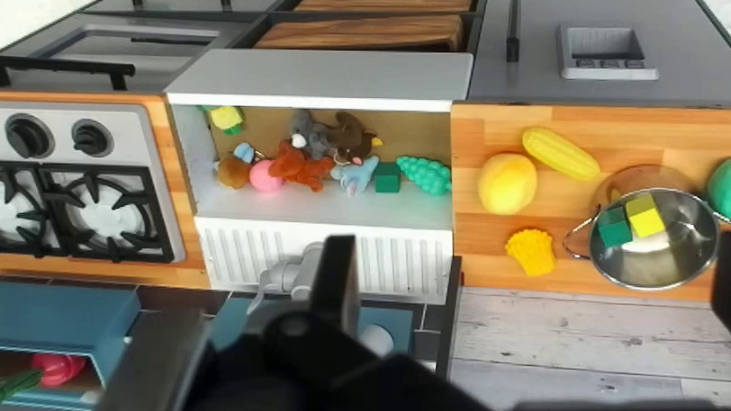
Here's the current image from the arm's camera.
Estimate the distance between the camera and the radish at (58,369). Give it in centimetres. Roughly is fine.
About 83cm

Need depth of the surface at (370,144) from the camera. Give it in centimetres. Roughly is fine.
About 89cm

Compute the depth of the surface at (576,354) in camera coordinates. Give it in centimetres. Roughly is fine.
About 79cm

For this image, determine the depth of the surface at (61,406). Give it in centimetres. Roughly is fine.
About 85cm

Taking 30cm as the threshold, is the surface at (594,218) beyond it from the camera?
Yes

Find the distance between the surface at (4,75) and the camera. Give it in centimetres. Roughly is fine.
About 89cm

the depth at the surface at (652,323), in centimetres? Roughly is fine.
About 81cm

